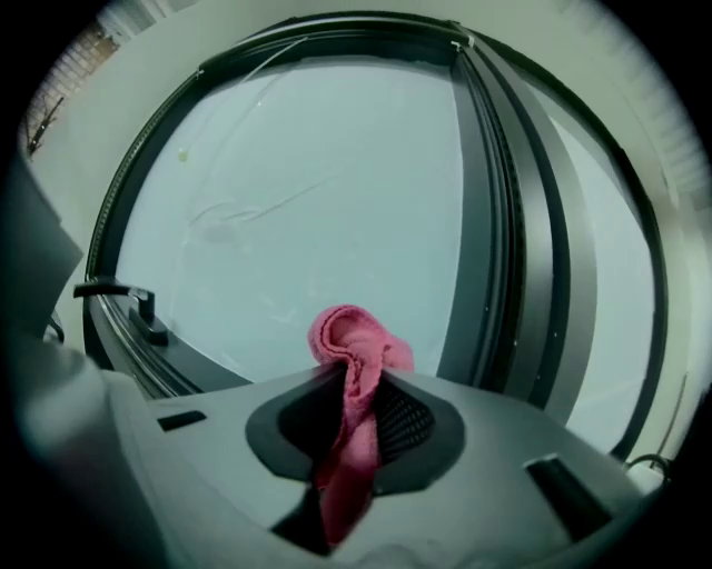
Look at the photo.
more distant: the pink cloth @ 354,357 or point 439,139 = point 439,139
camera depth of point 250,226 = 18.2 cm
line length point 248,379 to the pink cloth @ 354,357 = 16.6 cm
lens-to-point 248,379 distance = 16.6 cm
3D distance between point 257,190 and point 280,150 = 7.1 cm
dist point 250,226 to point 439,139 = 27.4 cm
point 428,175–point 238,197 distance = 24.8 cm
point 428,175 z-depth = 17.0 cm
